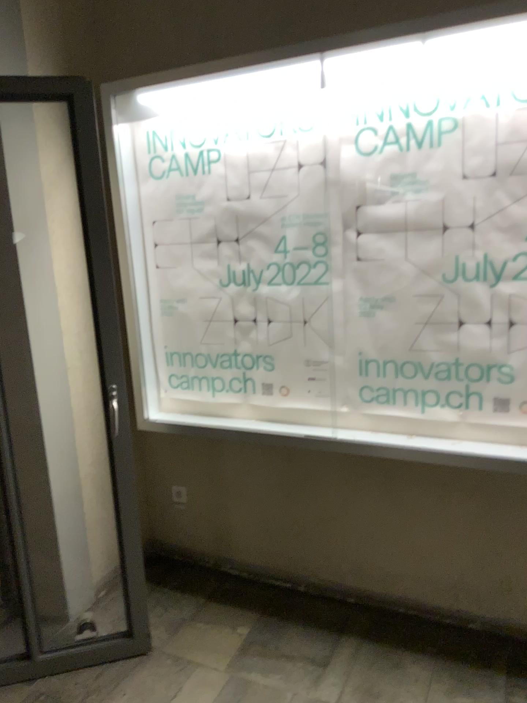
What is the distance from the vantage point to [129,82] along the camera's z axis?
235 cm

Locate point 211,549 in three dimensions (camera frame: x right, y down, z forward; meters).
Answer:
(-0.25, 1.00, 2.80)

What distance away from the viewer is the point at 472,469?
7.18 feet

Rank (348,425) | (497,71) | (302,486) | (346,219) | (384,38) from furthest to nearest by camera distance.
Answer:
(302,486) → (348,425) → (346,219) → (384,38) → (497,71)

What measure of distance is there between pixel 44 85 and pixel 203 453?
1655 mm

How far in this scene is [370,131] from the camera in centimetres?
209

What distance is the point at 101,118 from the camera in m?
2.47

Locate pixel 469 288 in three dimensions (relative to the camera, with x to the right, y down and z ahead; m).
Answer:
(0.73, -0.20, 2.04)

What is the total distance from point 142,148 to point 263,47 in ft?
2.17

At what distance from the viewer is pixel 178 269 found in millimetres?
2539

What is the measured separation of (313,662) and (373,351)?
1191 mm

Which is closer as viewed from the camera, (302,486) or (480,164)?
(480,164)

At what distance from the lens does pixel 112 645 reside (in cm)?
220

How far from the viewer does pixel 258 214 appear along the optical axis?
2.33m

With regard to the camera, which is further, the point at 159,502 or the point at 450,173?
the point at 159,502

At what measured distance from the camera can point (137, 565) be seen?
2.16 metres

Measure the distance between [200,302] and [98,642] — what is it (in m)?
1.40

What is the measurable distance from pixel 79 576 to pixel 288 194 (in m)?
1.86

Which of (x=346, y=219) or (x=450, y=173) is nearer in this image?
(x=450, y=173)

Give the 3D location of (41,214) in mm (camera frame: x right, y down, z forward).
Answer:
(-829, -485, 2156)

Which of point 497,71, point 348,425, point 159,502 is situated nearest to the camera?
point 497,71

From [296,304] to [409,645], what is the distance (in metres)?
1.39

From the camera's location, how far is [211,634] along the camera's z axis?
2338 millimetres
